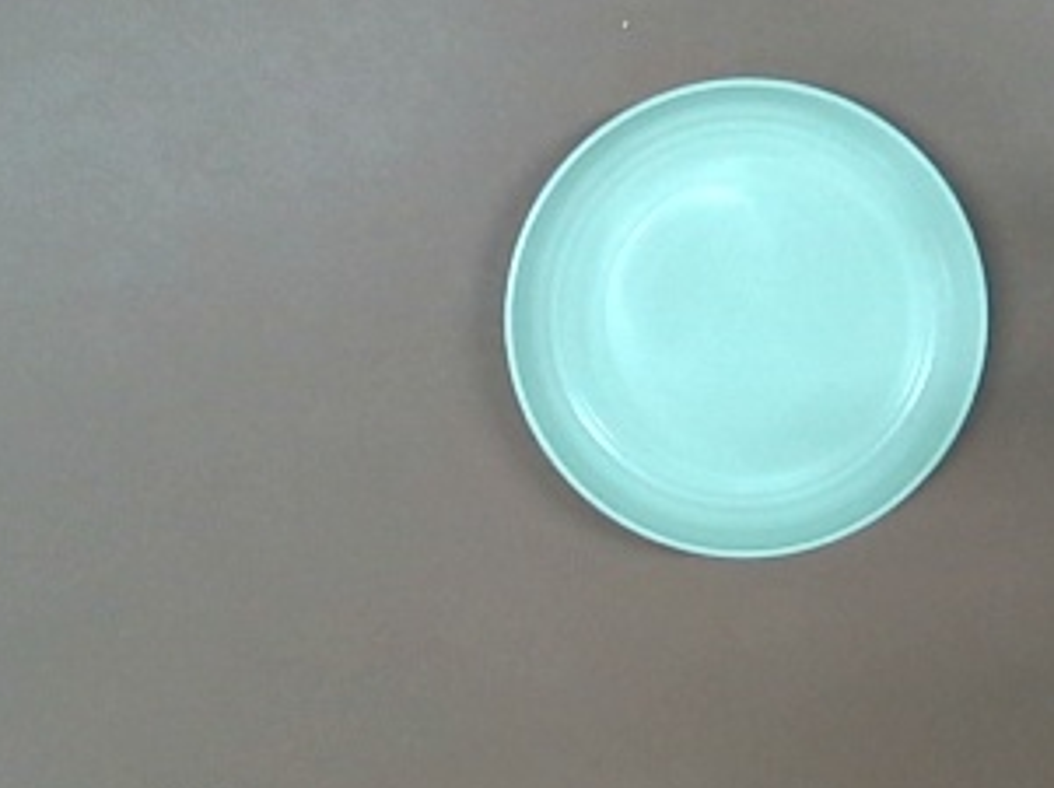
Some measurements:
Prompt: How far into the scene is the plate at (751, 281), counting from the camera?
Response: About 540 mm from the camera.

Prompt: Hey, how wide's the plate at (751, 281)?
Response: It measures about 186 mm.

